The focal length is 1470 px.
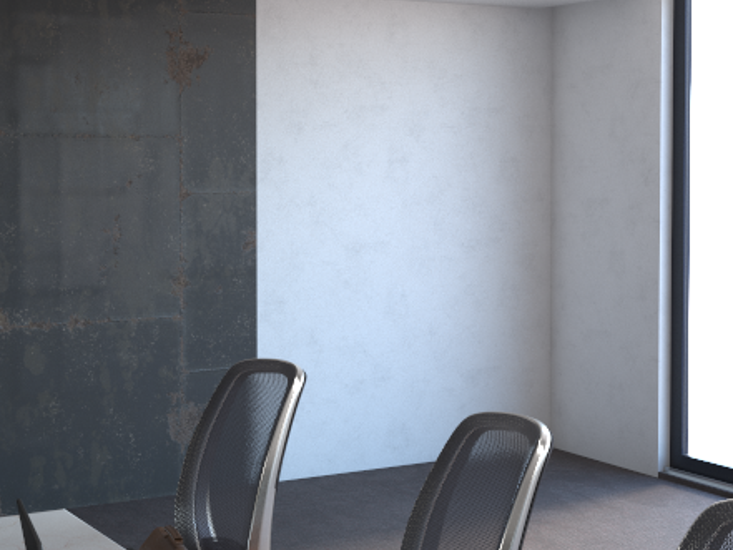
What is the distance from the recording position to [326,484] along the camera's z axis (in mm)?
7703

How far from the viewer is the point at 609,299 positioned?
807cm

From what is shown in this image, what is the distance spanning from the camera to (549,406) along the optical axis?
28.2 ft

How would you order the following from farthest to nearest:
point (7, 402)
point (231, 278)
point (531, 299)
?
point (531, 299) > point (231, 278) > point (7, 402)

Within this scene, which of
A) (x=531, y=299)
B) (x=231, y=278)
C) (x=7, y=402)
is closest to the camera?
(x=7, y=402)

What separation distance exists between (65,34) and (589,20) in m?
2.87

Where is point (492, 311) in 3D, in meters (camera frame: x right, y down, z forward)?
(0.72, 0.21, 8.36)

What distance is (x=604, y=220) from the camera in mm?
8068

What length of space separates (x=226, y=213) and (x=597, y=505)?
7.72ft

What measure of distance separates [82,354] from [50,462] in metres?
0.53

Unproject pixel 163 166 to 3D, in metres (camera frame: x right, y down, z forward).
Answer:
(-1.00, -0.54, 7.35)

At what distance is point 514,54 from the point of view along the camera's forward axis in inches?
327

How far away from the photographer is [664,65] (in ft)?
24.9

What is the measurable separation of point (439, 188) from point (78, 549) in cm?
474

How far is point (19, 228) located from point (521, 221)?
2.87 metres

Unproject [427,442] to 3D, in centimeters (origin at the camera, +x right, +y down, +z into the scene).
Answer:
(34, 93, 821)

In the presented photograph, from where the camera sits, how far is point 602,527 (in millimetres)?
6755

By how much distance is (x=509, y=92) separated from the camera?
8.31 m

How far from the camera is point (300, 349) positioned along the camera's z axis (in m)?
7.79

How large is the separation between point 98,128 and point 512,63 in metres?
2.45

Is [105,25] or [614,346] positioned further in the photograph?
[614,346]

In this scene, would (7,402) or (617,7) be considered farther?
(617,7)

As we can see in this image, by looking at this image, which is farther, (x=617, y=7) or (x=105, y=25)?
(x=617, y=7)
